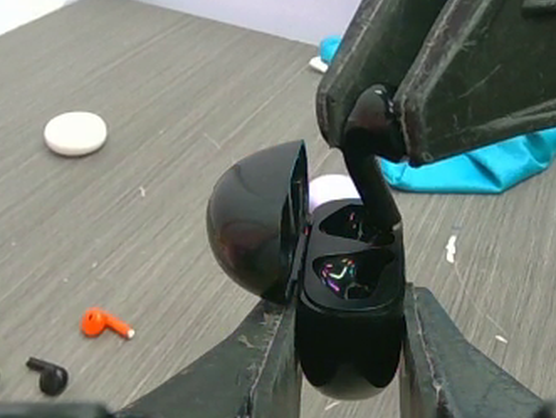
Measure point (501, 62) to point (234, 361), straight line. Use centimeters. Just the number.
7
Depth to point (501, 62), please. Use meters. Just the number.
0.12
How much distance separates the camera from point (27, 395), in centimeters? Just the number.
38
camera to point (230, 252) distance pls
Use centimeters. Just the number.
12
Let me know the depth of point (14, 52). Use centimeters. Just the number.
73
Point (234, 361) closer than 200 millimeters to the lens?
Yes
